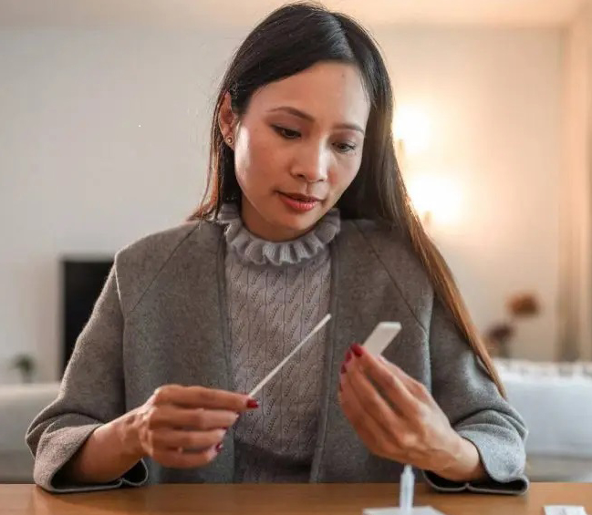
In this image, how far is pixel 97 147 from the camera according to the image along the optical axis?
431 centimetres

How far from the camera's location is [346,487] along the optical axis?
79cm

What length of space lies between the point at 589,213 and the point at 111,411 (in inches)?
135

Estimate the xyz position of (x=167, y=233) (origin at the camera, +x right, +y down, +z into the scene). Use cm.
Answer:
(-16, -3, 103)

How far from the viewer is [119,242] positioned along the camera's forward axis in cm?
430

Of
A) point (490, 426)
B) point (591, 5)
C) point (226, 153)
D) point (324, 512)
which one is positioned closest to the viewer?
point (324, 512)

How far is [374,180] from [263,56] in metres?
0.22

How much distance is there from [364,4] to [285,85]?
10.9 feet

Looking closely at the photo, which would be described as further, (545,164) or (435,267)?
(545,164)

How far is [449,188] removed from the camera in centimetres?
433

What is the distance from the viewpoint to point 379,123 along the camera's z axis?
100 centimetres

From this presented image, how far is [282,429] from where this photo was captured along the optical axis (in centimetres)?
97

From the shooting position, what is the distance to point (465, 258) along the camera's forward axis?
14.3ft

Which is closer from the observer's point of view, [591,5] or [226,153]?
[226,153]

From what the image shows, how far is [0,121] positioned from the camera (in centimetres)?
430

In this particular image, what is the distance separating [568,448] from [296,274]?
61 centimetres

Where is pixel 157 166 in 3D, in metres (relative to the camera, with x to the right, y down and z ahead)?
(-0.75, -0.49, 4.33)

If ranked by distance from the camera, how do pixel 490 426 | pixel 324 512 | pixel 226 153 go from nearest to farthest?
pixel 324 512
pixel 490 426
pixel 226 153

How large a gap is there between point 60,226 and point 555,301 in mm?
2686

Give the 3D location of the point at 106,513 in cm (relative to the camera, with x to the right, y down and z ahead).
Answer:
(-17, 23, 72)

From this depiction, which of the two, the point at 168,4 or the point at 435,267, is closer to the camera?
the point at 435,267

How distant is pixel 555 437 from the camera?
1327mm

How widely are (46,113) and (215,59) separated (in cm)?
95
